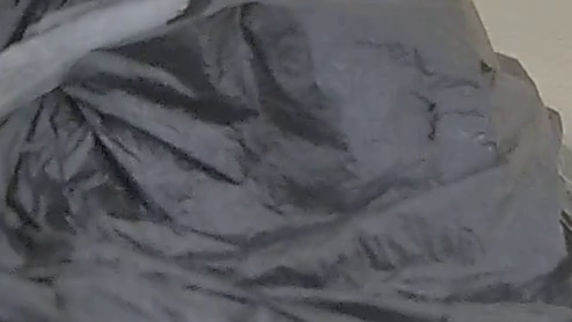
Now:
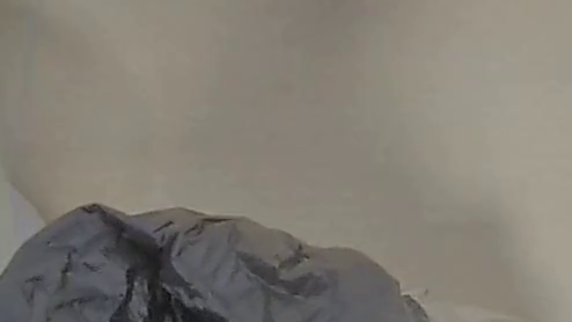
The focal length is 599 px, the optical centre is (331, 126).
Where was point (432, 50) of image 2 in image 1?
out of view
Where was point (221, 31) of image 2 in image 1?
out of view
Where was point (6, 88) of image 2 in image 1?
out of view
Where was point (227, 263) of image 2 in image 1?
moved
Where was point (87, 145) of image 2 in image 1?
out of view
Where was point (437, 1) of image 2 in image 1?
out of view
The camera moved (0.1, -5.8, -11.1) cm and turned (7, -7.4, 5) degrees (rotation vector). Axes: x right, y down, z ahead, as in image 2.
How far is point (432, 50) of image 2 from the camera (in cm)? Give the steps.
In image 1: out of view, so can't triangulate
Depth by eye ≈ 29.4 cm
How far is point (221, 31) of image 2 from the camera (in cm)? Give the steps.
In image 1: out of view, so can't triangulate
Depth by eye ≈ 32.3 cm
